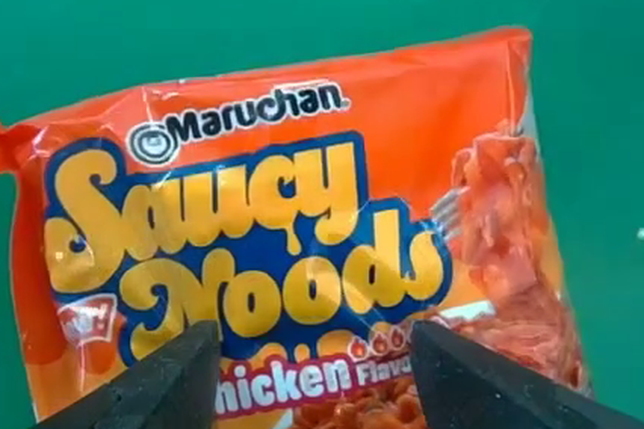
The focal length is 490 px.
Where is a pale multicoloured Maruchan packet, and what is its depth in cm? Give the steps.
Pixel: (300, 201)
Endpoints: (22, 337), (557, 248)
Apparent size = √((557 - 22)² + (337 - 248)²) = 542 px
Physical size ≈ 12.9 cm
Distance = focal length · physical size / apparent size = 490 · 12.9 / 542 = 11.7 cm
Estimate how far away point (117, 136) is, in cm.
10.9
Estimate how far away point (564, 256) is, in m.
0.155
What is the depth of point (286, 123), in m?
0.112
